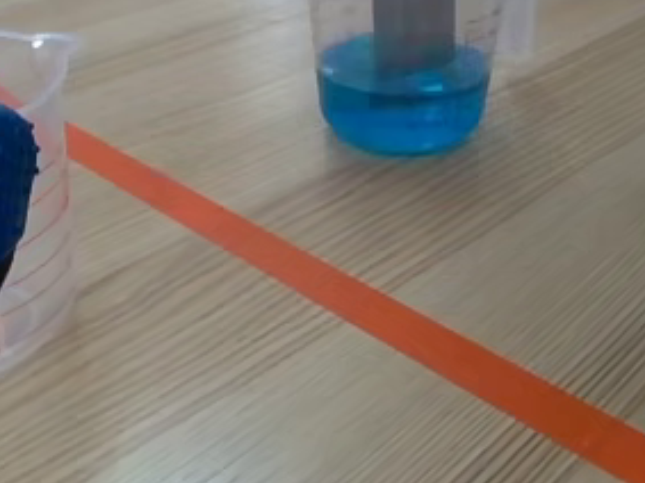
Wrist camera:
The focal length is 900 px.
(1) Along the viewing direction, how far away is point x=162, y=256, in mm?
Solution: Depth: 331 mm.
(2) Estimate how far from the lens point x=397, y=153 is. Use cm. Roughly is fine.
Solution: That's 40 cm.
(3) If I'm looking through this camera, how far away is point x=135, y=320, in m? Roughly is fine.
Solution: Point x=135, y=320 sits about 0.30 m away.
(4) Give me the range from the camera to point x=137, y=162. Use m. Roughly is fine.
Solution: I'd estimate 0.39 m.
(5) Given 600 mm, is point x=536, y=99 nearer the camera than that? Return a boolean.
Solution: True
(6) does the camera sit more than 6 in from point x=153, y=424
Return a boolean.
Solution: True
